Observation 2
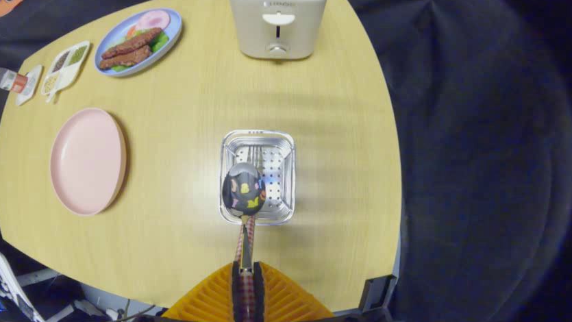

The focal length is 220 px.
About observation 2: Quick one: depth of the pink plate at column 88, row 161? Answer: 0.277 metres.
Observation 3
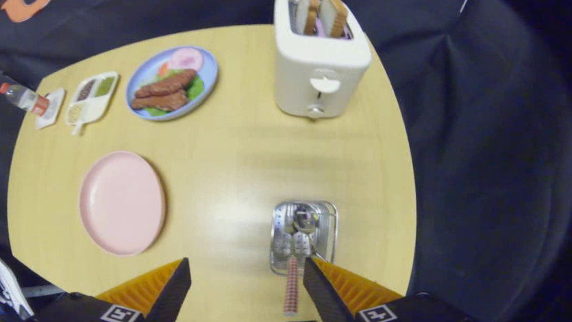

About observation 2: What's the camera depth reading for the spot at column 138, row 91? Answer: 0.312 metres.
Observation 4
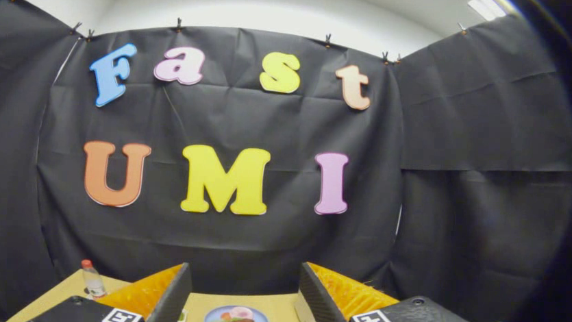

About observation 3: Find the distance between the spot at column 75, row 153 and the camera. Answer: 0.329 metres.
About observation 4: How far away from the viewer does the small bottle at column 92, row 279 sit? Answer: 0.343 metres.
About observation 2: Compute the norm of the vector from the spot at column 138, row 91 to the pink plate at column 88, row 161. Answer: 0.176 metres.
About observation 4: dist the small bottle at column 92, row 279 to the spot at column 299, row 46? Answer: 1.406 metres.
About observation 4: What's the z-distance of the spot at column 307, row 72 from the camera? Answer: 0.999 metres.
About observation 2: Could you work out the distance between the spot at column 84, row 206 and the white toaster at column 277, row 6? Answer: 0.464 metres.
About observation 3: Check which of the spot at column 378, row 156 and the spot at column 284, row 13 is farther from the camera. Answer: The spot at column 378, row 156.
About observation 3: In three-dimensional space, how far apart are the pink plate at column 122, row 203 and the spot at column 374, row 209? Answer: 0.444 metres.
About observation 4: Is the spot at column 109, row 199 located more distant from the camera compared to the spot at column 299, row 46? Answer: No.
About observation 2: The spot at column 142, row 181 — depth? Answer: 0.295 metres.
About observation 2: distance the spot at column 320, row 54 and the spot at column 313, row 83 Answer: 0.076 metres.
